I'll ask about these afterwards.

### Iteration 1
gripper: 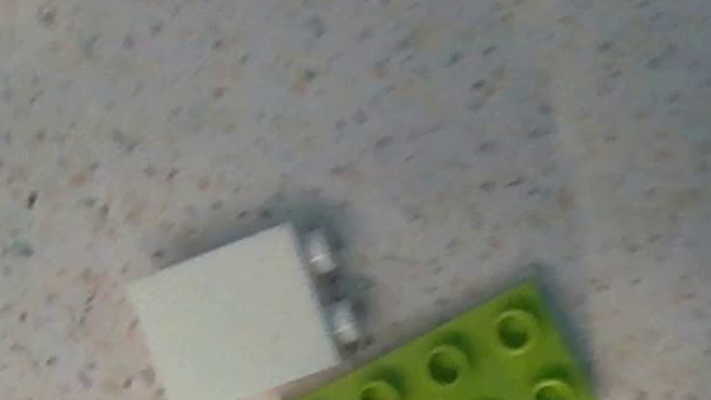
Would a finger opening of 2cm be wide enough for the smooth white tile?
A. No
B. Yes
A. No
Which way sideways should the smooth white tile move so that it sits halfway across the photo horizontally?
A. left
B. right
B. right

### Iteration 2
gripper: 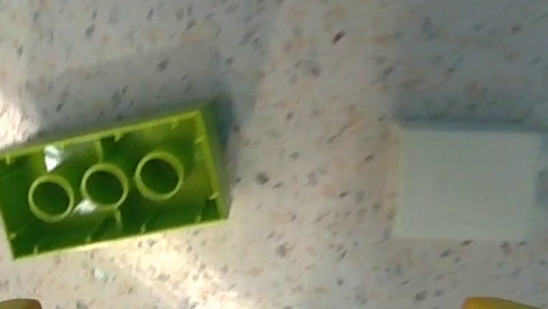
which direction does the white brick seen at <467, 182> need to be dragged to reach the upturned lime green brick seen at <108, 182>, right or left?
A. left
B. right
A. left
